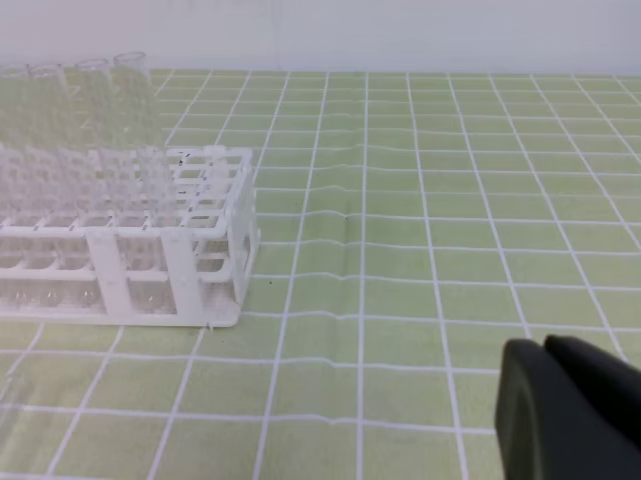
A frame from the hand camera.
The picture puts the spot at <410, 201> at a depth of 48.6 centimeters.
In this image, the depth of the spot at <206, 80> is roughly 72.7 centimeters.
In this image, the depth of the spot at <379, 147> is roughly 57.1 centimeters.
Relative to the camera, the spot at <211, 107> sits at a depth of 65.8 centimeters.
In the real scene, the spot at <410, 201> and the spot at <379, 147> are separated by 10.4 centimeters, point to point.
Relative to the camera, the spot at <340, 377> sits at a depth of 32.6 centimeters.
Measured in 3D, the distance from the spot at <211, 107> to the spot at <404, 402> is 44.6 centimeters.
